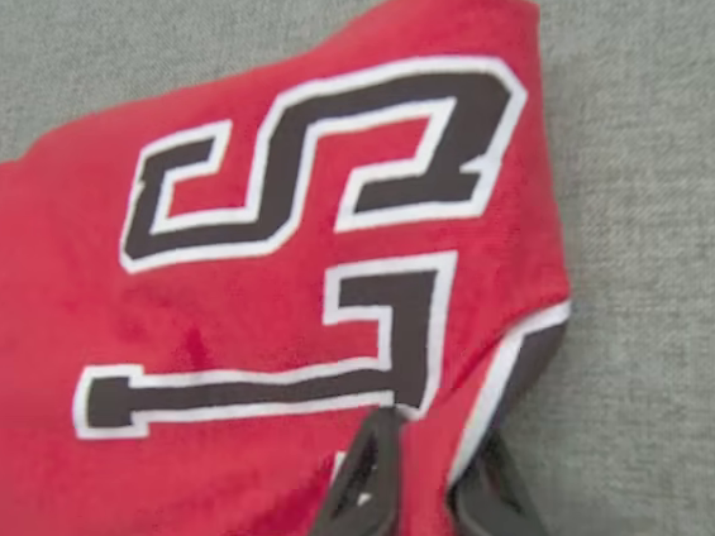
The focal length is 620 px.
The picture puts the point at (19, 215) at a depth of 0.129 m.
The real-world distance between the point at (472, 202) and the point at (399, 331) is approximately 0.021 m.
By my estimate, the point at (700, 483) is 0.079 m from the camera.
